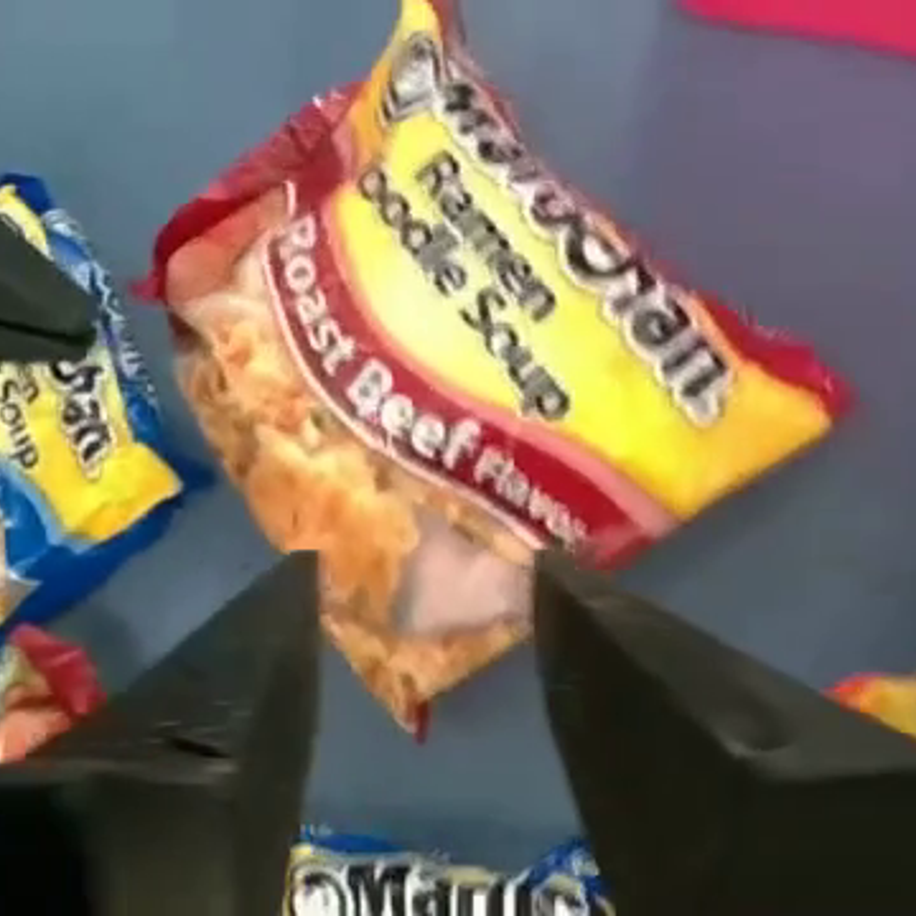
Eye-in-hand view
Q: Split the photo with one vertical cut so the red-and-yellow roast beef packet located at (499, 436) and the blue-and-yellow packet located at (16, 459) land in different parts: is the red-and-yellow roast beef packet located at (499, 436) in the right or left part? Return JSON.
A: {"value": "right"}
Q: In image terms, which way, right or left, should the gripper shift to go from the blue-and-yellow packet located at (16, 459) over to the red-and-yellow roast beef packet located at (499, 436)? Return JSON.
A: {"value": "right"}
